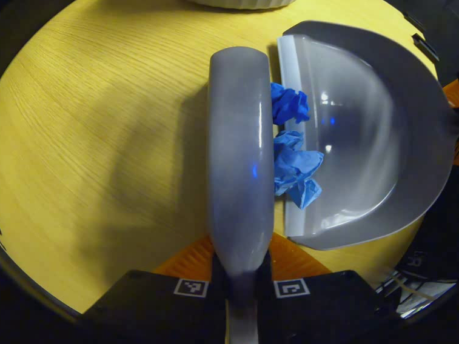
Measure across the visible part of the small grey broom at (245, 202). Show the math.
Actual size ~ 3.7 cm
Opposite edges: (208, 202), (273, 202)
Apparent size = 273 - 208 = 65 px
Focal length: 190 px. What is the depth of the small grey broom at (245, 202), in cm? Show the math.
Depth = focal length * actual size / apparent size = 190 * 3.7 / 65 = 10.8 cm
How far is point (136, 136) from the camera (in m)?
0.147
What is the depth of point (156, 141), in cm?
14.9
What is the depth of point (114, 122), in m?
0.144
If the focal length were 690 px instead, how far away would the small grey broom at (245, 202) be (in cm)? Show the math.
Depth = focal length * actual size / apparent size = 690 * 3.7 / 65 = 39.3 cm
